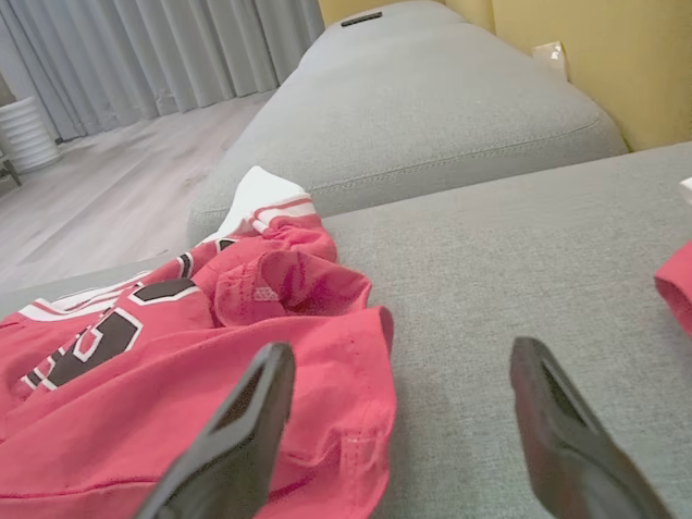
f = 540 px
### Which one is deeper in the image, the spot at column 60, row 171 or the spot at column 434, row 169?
The spot at column 60, row 171 is the farther one.

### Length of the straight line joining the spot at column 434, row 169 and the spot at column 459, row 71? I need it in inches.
12.8 inches or so.

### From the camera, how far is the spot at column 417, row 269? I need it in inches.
Estimated at 11.8 inches.

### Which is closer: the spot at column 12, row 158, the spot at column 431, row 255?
The spot at column 431, row 255 is closer to the camera.

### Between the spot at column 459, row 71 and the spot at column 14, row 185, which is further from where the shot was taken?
That's the spot at column 14, row 185.

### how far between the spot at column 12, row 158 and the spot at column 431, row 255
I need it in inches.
Best guess: 134.2 inches.

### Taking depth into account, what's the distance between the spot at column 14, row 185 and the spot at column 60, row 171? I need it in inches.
Roughly 9.8 inches.

